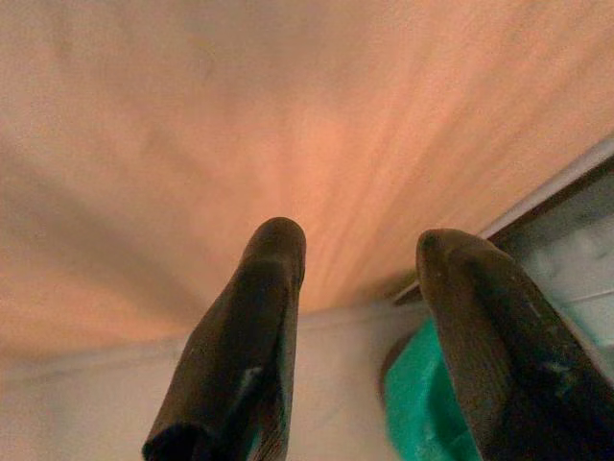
Which of pixel 461,242 and pixel 173,43 is the camera farther from?

pixel 173,43

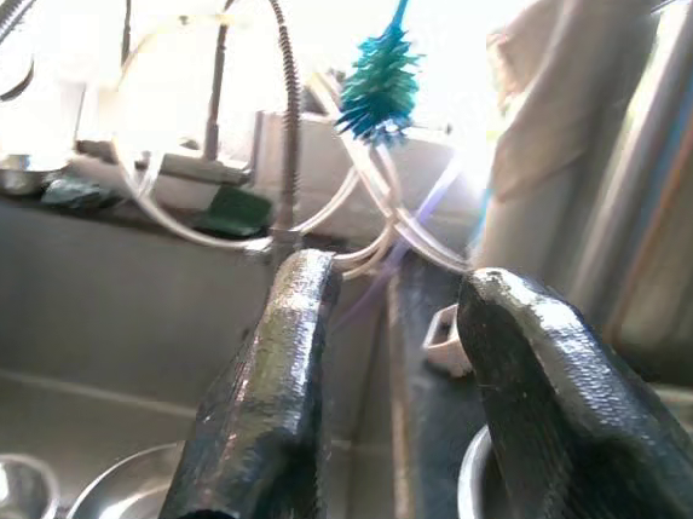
Which of pixel 652,374 and pixel 497,223 is the camera farther from?

pixel 497,223

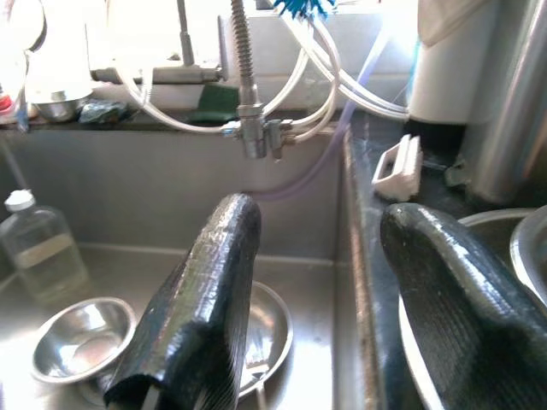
Which of pixel 187,106 and pixel 457,114 is the camera farther from?

pixel 187,106

